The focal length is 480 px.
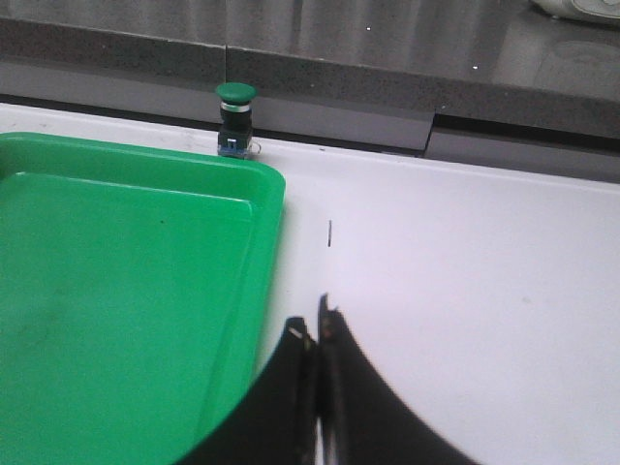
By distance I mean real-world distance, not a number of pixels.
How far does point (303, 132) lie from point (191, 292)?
276 mm

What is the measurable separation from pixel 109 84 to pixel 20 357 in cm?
34.2

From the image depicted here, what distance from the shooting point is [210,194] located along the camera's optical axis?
0.42m

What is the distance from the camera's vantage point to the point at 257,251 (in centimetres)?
33.0

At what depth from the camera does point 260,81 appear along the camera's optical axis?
0.50 m

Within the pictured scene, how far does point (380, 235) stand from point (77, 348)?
0.792 feet

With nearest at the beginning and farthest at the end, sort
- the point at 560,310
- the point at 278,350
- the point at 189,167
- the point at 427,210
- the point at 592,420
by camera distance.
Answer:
the point at 278,350 → the point at 592,420 → the point at 560,310 → the point at 189,167 → the point at 427,210

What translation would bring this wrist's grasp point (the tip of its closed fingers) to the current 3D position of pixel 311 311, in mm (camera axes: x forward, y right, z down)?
(208, 0, 30)

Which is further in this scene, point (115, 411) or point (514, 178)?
point (514, 178)

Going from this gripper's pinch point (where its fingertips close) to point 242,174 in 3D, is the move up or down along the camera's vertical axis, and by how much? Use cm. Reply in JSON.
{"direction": "up", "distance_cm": 7.2}

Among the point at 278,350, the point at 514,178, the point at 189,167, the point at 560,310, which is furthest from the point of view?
the point at 514,178

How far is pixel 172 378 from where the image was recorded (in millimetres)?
268

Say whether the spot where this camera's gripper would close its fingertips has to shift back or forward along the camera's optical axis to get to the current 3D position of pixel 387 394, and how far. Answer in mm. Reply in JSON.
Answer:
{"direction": "back", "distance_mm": 38}

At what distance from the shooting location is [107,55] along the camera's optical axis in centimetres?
49.4

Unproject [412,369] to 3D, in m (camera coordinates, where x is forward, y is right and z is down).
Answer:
(0.294, 0.065, 0.091)

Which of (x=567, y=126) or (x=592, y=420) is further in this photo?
(x=567, y=126)

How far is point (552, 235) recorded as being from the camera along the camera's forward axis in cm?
43.4

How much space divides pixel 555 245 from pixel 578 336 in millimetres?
112

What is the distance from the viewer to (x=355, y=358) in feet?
0.29

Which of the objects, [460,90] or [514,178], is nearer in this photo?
[460,90]

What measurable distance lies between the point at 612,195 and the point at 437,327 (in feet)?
1.04

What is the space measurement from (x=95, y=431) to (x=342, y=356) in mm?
201

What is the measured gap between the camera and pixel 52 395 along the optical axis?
0.823 feet

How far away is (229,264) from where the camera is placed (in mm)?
351

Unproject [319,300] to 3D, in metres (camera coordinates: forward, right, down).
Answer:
(0.335, 0.009, 0.056)

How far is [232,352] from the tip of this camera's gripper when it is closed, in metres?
0.15

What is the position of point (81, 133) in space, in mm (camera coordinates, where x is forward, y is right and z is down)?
(496, -232, -91)
